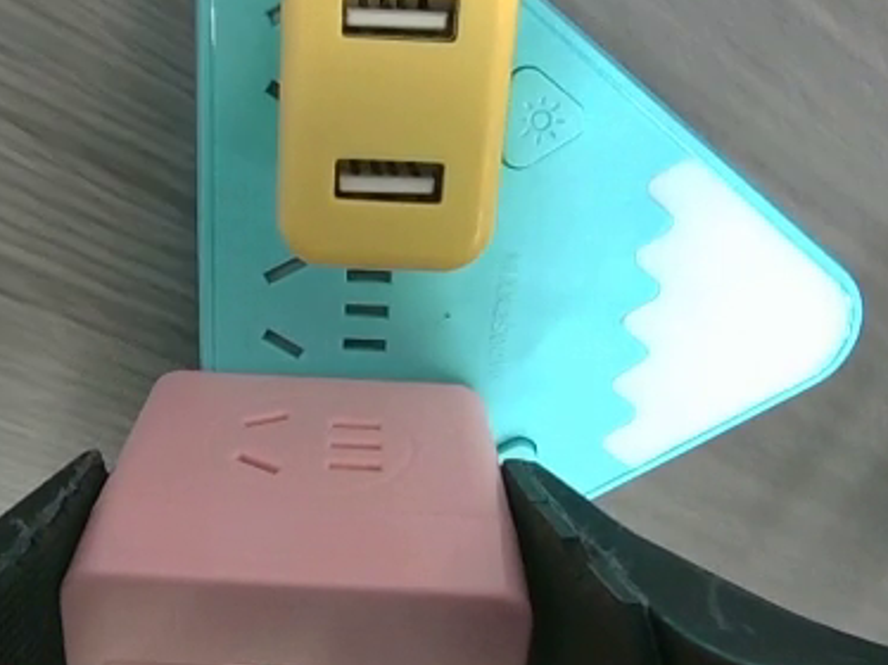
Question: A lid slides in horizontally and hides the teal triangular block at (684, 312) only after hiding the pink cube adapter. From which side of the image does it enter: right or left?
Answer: left

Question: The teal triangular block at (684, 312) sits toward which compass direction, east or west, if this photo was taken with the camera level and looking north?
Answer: east

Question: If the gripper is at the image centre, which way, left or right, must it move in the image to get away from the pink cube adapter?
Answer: right

